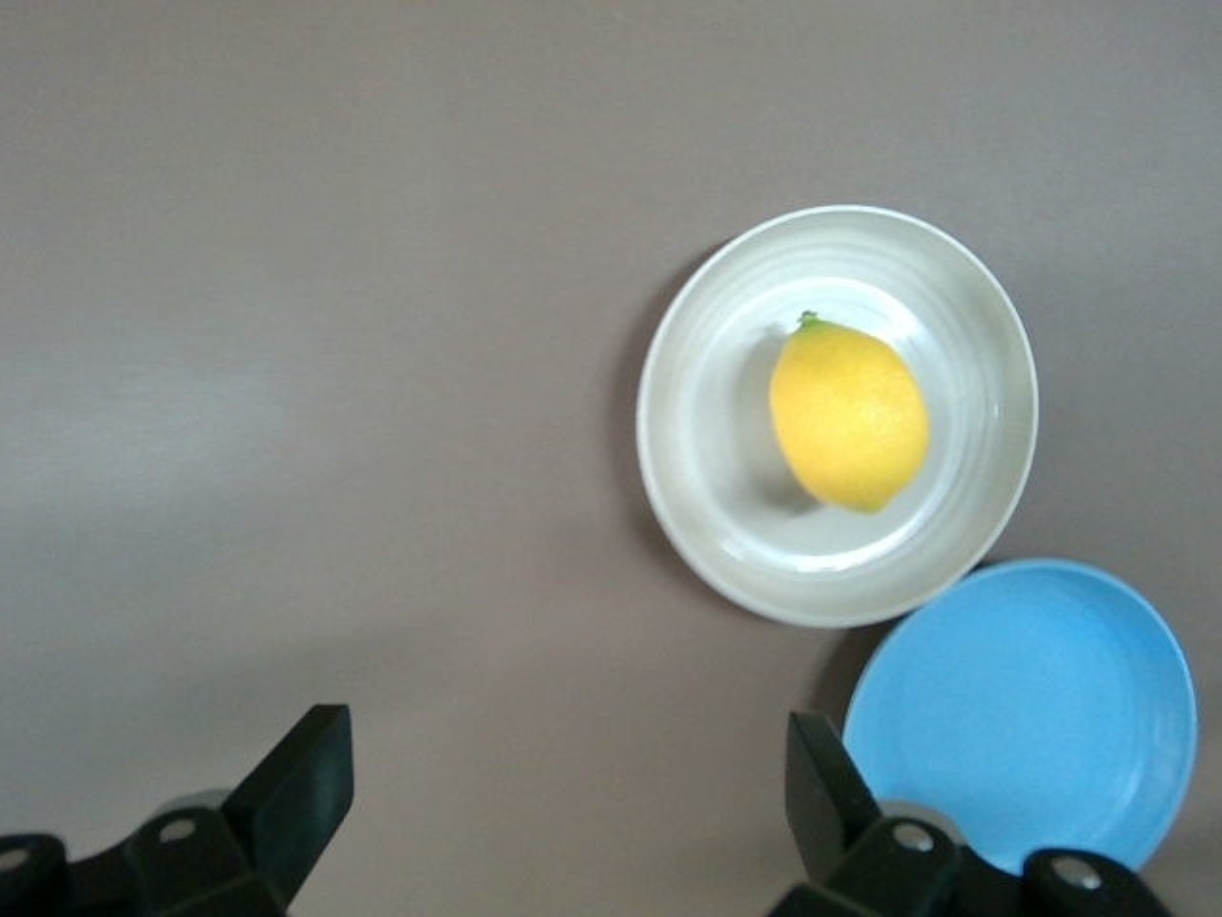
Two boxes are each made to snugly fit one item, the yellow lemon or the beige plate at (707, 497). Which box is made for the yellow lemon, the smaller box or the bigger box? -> the smaller box
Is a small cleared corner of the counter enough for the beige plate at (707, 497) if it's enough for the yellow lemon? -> no
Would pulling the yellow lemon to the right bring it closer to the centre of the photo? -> no
